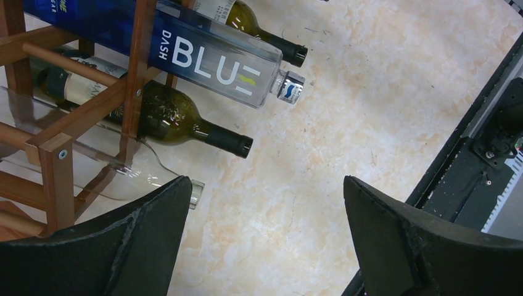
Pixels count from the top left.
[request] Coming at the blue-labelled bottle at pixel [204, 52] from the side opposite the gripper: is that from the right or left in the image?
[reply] left
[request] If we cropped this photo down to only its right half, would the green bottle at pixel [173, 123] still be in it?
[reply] no
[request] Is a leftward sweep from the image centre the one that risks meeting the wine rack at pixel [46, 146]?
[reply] yes
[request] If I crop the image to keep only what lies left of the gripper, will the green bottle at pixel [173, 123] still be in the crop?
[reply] yes
